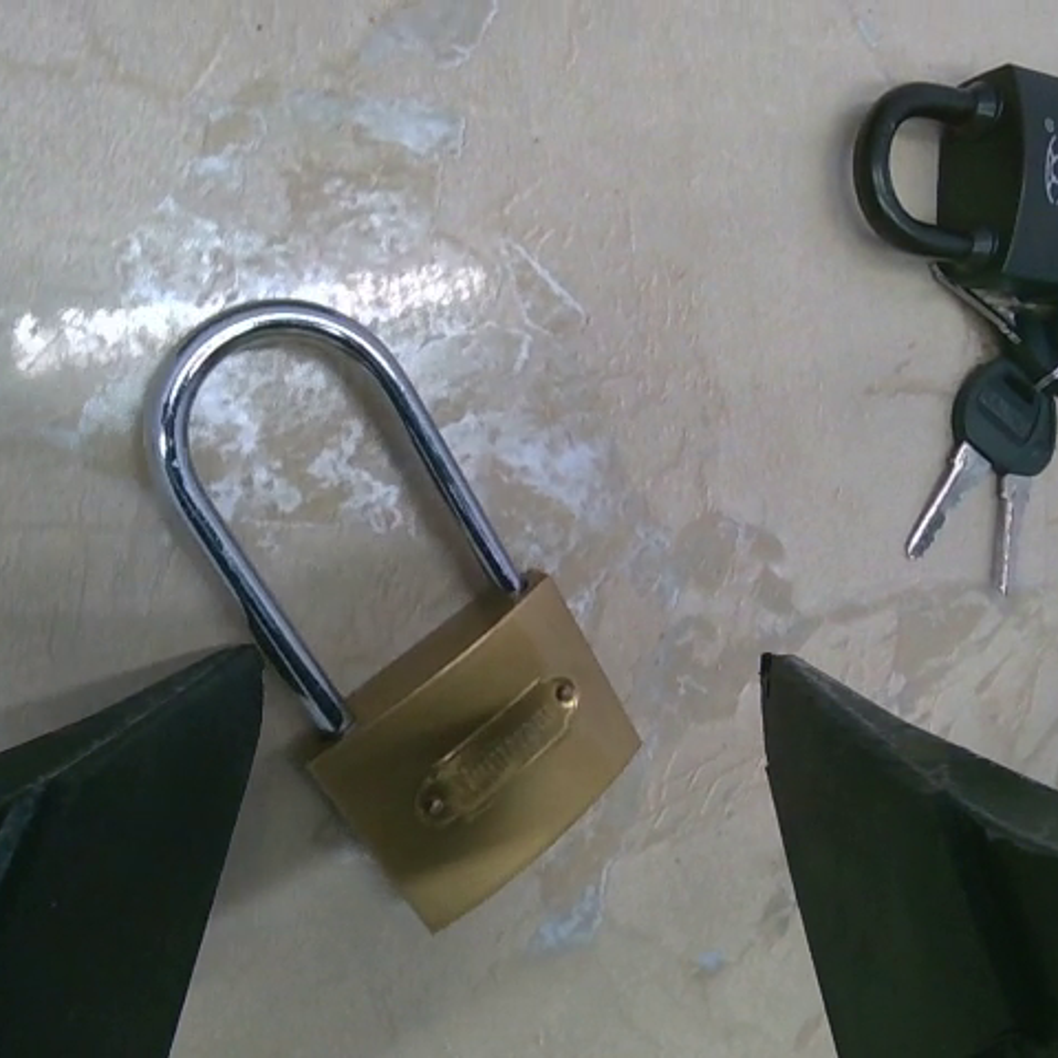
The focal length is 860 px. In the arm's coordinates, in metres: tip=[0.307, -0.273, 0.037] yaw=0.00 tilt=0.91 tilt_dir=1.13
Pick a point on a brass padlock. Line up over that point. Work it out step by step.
Brass padlock: at (463, 759)
Going straight down, the gripper lands at: (482, 667)
Error right in the image ~ -0.004 m
Error up in the image ~ -0.016 m
Image right, in the arm's axes = (cos(yaw), sin(yaw)) = (cos(0.00), sin(0.00)) = (1.000, 0.000)
Image up, in the arm's axes = (-sin(yaw), cos(yaw)) = (0.000, 1.000)
Move = error right * image right + error up * image up = -0.004 * (1.000, 0.000) + (-0.016) * (0.000, 1.000) = (-0.004, -0.016) m
Goal = tip + move = (0.307, -0.273) + (-0.004, -0.016) = (0.303, -0.289) m
Distance to move = sqrt((-0.004)**2 + (-0.016)**2) = 0.016 m
Lined up already (within 0.02 m)? 0.016 < 0.02, so yes
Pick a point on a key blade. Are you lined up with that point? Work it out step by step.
Key blade: at (968, 468)
Going straight down, the gripper lands at: (482, 667)
Error right in the image ~ 0.157 m
Error up in the image ~ 0.040 m
Image right, in the arm's axes = (cos(yaw), sin(yaw)) = (cos(0.00), sin(0.00)) = (1.000, 0.000)
Image up, in the arm's axes = (-sin(yaw), cos(yaw)) = (0.000, 1.000)
Move = error right * image right + error up * image up = 0.157 * (1.000, 0.000) + 0.040 * (0.000, 1.000) = (0.157, 0.040) m
Goal = tip + move = (0.307, -0.273) + (0.157, 0.040) = (0.464, -0.233) m
Distance to move = sqrt(0.157**2 + 0.040**2) = 0.162 m
Lined up (within 0.02 m)? 0.162 >= 0.02, so no
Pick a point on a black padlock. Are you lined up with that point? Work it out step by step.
Black padlock: at (1041, 153)
Going straight down, the gripper lands at: (482, 667)
Error right in the image ~ 0.148 m
Error up in the image ~ 0.118 m
Image right, in the arm's axes = (cos(yaw), sin(yaw)) = (cos(0.00), sin(0.00)) = (1.000, 0.000)
Image up, in the arm's axes = (-sin(yaw), cos(yaw)) = (0.000, 1.000)
Move = error right * image right + error up * image up = 0.148 * (1.000, 0.000) + 0.118 * (0.000, 1.000) = (0.148, 0.118) m
Goal = tip + move = (0.307, -0.273) + (0.148, 0.118) = (0.455, -0.155) m
Distance to move = sqrt(0.148**2 + 0.118**2) = 0.189 m
Lined up (within 0.02 m)? 0.189 >= 0.02, so no
